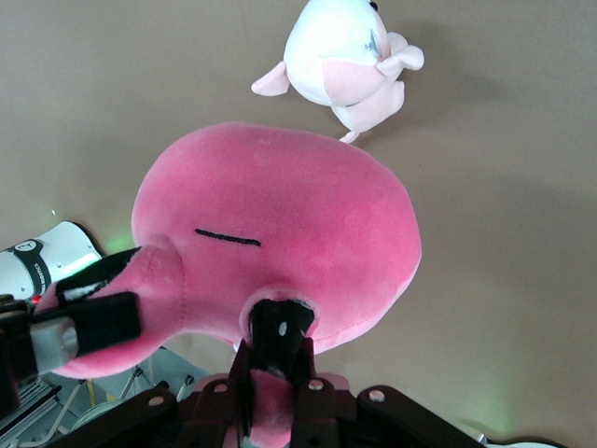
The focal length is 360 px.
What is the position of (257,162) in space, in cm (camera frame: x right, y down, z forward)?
(-2.2, -3.2, 18.3)

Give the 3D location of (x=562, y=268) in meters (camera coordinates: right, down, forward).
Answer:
(0.336, 0.055, 0.459)

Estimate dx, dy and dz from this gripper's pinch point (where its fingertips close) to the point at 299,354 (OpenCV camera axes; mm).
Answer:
(10, -9, -22)

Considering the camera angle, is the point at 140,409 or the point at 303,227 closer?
the point at 140,409

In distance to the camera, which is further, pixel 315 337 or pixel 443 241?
pixel 443 241

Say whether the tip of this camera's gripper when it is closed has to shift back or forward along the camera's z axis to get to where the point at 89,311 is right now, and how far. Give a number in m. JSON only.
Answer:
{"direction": "back", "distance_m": 0.020}

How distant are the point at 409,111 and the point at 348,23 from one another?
18.6cm

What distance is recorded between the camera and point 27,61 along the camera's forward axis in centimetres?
73.9

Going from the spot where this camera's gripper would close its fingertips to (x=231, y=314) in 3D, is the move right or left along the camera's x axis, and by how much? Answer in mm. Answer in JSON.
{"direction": "left", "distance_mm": 22}

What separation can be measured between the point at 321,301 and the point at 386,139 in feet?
1.23

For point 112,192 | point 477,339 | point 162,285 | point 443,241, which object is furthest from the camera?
point 112,192

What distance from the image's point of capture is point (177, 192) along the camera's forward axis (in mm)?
179

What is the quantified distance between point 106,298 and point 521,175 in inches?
18.36

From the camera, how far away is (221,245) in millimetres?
172

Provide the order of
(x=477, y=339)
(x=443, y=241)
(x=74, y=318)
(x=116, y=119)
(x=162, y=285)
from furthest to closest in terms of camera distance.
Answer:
(x=116, y=119)
(x=477, y=339)
(x=443, y=241)
(x=162, y=285)
(x=74, y=318)

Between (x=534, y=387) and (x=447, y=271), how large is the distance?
0.730 feet

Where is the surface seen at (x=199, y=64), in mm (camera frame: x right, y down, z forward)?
(-162, -256, 572)

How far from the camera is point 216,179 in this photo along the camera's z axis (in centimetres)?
17.8

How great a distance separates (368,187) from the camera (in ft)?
0.61

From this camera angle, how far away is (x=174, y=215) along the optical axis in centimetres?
17.7

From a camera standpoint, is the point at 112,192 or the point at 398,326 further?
the point at 112,192

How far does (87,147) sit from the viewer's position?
75.8 cm

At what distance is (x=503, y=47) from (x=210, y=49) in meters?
0.40

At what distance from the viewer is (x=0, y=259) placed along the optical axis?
2.406ft

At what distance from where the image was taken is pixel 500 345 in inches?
20.99

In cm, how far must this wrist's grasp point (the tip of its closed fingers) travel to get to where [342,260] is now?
5.4
